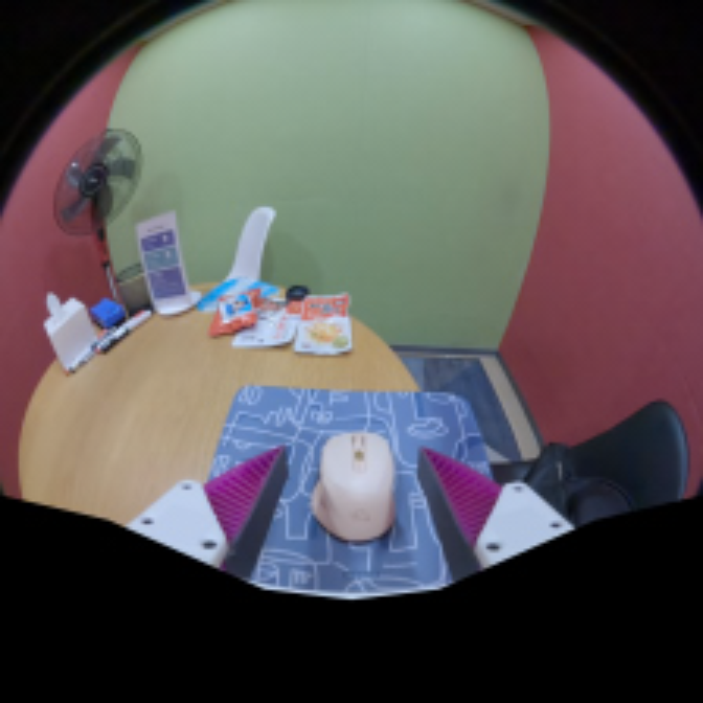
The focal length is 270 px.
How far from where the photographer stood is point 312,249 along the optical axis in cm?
119.9

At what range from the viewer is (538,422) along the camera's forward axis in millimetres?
1119

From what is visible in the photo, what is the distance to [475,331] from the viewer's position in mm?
1506

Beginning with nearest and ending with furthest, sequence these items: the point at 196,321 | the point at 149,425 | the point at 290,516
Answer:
1. the point at 290,516
2. the point at 149,425
3. the point at 196,321

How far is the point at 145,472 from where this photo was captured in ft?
0.704

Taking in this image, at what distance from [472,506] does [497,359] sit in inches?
68.32

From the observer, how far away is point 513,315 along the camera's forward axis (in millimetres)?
1407

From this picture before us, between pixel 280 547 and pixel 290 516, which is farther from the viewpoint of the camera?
pixel 290 516

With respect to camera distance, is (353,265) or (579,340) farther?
(353,265)

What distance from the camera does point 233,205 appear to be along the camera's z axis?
3.394 ft

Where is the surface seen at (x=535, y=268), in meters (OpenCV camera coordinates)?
(0.963, -0.433, 1.161)

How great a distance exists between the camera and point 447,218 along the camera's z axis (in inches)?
43.22

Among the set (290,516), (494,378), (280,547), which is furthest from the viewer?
(494,378)

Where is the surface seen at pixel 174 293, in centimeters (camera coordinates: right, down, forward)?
(-34.9, -11.2, 44.8)

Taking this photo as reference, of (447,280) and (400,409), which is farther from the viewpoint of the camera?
(447,280)

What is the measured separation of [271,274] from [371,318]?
567mm

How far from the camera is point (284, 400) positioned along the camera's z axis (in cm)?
31.8

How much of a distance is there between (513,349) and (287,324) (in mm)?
1427

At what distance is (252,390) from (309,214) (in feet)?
3.304

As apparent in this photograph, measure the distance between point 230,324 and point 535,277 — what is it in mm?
1418

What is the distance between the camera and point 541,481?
29.5 cm

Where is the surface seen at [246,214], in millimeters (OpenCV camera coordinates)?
(-479, -615, 1073)

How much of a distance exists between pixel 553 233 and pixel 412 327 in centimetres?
94.1
